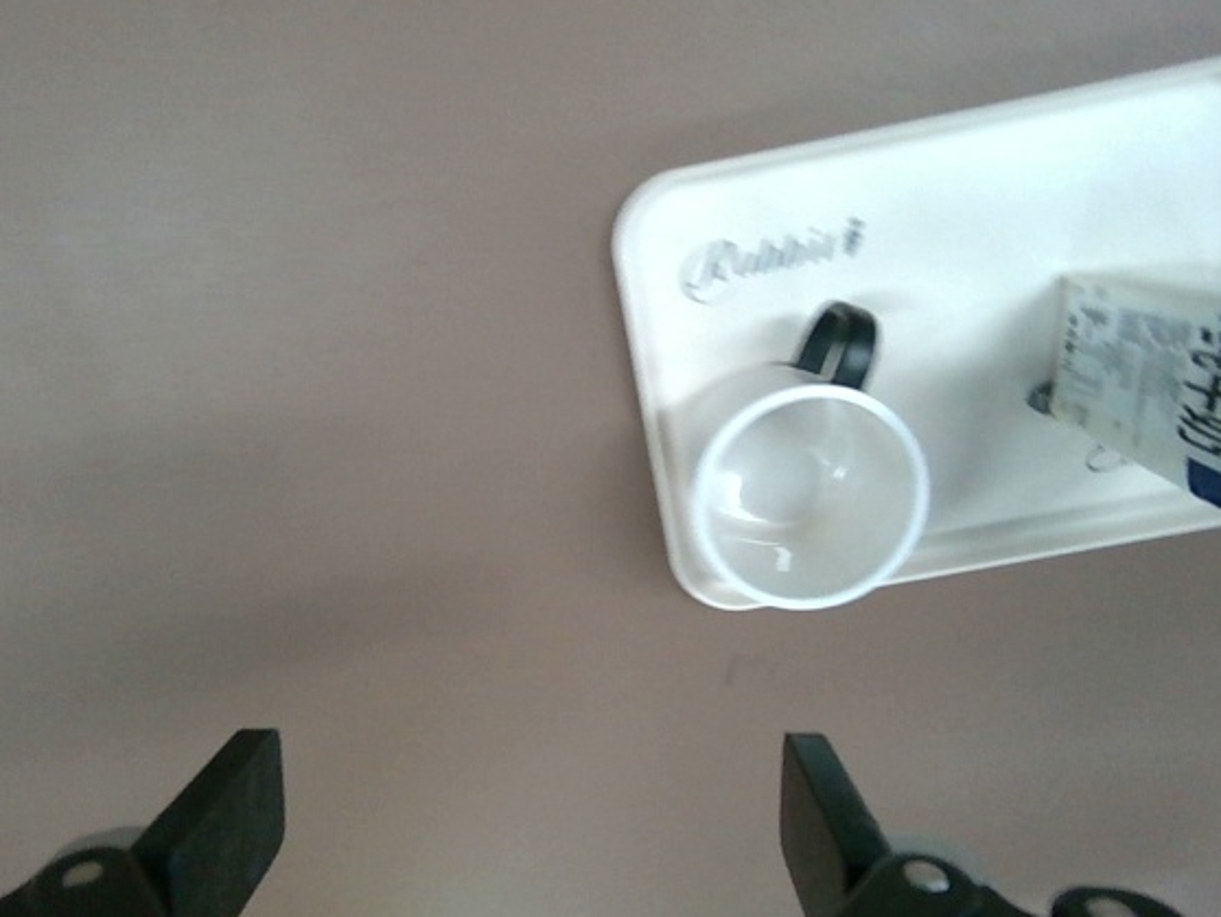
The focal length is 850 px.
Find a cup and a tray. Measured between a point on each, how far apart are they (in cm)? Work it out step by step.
Cup: at (808, 480), depth ≈ 43.0 cm
Tray: at (944, 224), depth ≈ 39.6 cm
Difference across the image ≈ 13.3 cm
Depth difference = 43.0 − 39.6 = 3.4 cm
Distance = √(difference across the image² + depth difference²) = √(13.3² + 3.4²) = 13.7 cm
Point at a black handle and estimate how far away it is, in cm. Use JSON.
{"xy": [836, 351], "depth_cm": 37.0}
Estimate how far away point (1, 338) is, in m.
0.416
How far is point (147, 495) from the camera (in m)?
0.436
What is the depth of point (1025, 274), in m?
0.402
